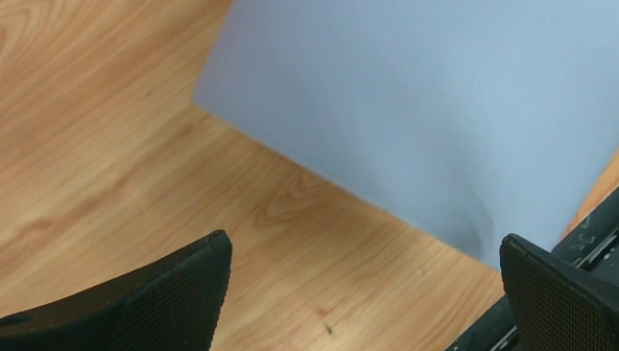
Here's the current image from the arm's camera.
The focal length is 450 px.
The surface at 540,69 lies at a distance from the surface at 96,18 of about 30.0 cm.
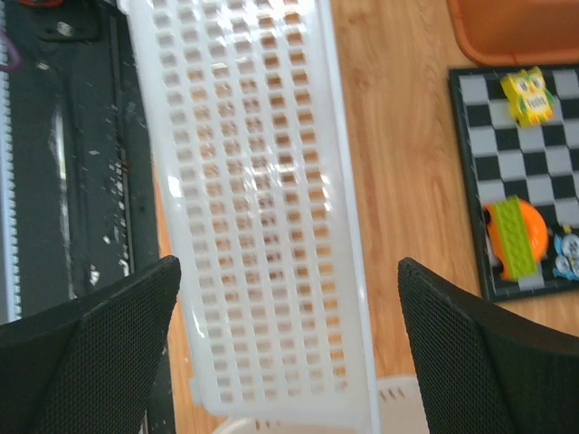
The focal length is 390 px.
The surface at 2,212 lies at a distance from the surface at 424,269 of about 49.0 cm.
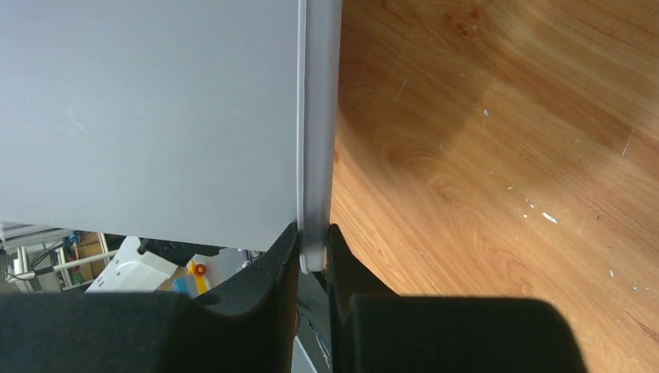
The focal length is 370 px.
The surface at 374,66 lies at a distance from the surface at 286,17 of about 18.7 cm.
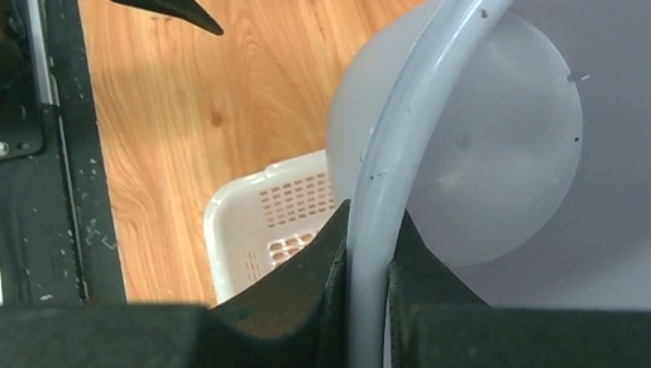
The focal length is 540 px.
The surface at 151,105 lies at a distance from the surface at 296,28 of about 17.9 cm.
